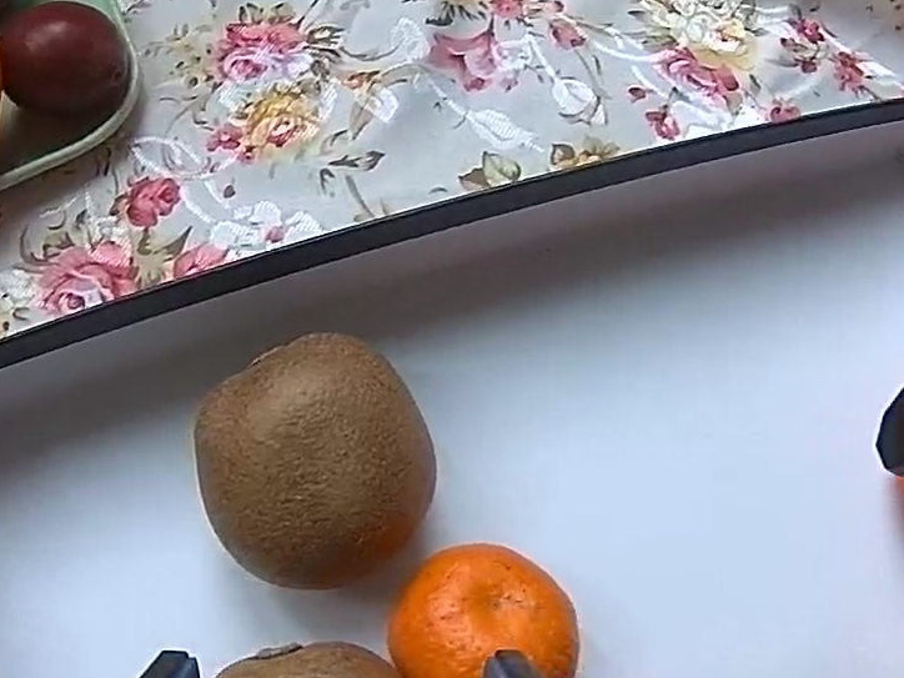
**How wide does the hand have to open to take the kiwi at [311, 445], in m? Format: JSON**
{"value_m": 0.051}

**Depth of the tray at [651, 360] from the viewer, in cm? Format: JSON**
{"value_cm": 24.2}

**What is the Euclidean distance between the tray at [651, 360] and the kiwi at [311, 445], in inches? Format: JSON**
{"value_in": 4.1}

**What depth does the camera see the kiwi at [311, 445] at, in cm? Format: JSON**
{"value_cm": 19.2}

